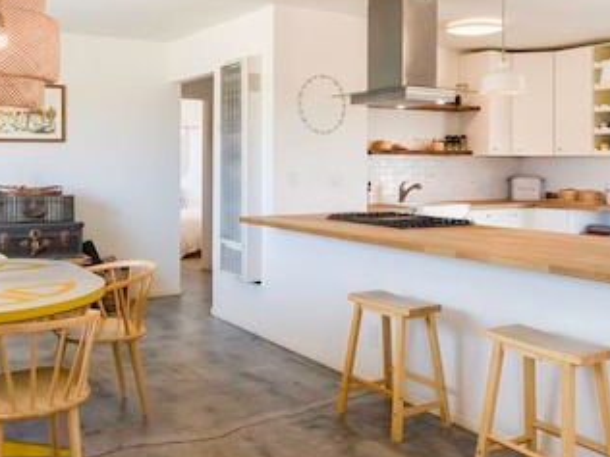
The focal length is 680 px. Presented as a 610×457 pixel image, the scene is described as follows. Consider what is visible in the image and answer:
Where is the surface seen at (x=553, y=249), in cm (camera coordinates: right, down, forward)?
(107, 9, 301)

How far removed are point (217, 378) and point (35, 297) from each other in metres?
1.59

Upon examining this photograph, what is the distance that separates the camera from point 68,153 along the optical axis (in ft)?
19.6

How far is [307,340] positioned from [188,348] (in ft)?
2.81

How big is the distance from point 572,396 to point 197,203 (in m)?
7.63

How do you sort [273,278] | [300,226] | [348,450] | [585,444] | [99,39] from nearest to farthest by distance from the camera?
1. [585,444]
2. [348,450]
3. [300,226]
4. [273,278]
5. [99,39]

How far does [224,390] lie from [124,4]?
9.28 feet

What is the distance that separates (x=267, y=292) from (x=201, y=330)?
655mm

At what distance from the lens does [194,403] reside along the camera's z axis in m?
3.67

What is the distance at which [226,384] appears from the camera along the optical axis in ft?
13.1

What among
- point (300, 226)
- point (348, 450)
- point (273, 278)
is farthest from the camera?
point (273, 278)

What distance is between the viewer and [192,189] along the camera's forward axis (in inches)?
377

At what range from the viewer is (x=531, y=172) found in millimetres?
7271

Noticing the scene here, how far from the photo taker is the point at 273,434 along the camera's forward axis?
327cm

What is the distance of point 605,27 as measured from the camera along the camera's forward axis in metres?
5.67

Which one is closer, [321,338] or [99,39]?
[321,338]

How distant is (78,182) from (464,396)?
4053 millimetres

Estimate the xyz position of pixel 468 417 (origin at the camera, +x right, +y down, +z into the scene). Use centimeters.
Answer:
(78, 91, 336)

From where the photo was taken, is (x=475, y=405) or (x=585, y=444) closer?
(x=585, y=444)

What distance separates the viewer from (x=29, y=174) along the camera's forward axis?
5.82m

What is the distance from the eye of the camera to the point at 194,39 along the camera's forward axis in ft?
19.5

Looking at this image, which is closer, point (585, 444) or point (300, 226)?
point (585, 444)

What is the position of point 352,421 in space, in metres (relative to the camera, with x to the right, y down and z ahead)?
(0.23, 0.95, 3.46)
